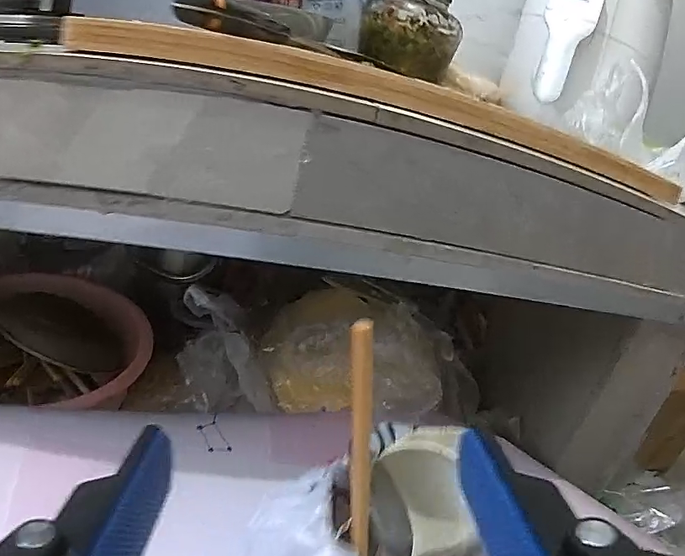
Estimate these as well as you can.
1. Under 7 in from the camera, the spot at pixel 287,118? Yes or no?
No.
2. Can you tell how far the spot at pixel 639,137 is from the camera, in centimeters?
I'd estimate 46.0 cm.
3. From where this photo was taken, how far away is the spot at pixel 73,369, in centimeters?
About 47.6 cm from the camera.
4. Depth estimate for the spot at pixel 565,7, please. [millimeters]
Roughly 559 mm from the viewpoint.
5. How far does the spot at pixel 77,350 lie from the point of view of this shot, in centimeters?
That's 49.8 cm.
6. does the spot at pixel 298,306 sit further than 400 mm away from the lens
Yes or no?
Yes.
